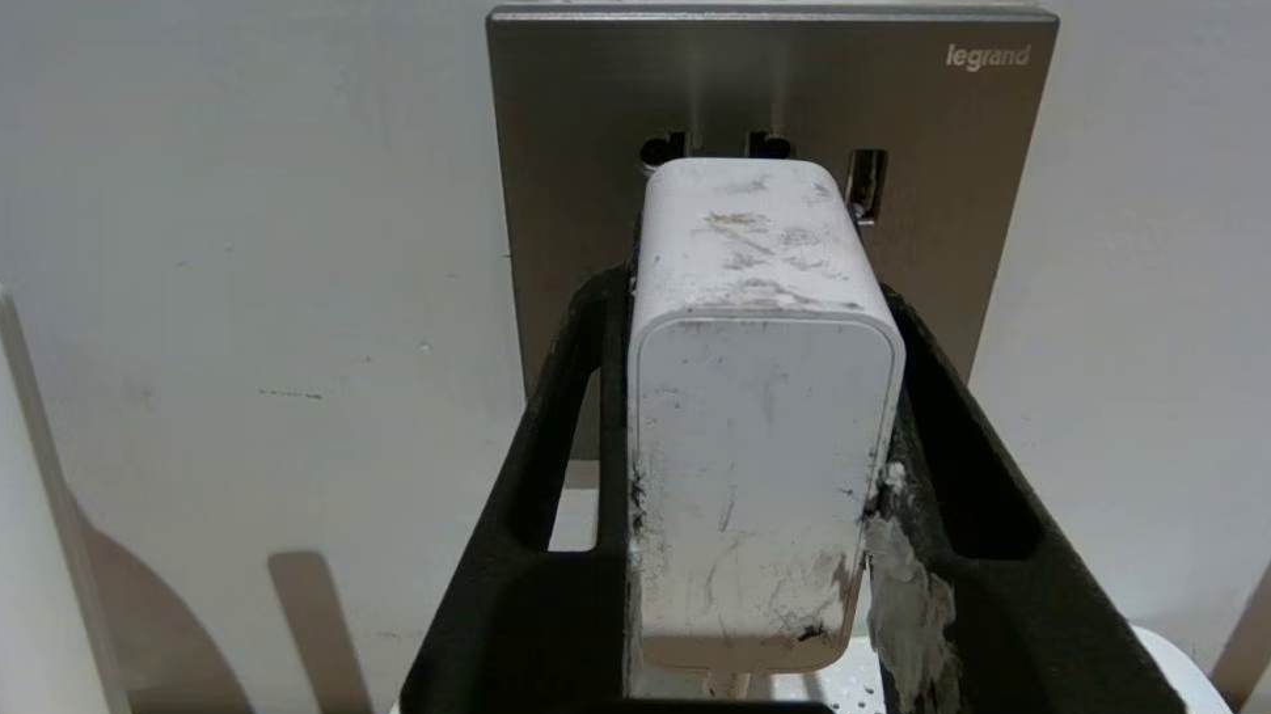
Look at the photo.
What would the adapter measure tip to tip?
70 millimeters
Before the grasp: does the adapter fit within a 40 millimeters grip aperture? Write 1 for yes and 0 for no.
1
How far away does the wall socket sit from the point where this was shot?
151 millimeters
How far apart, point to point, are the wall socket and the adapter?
76 millimeters
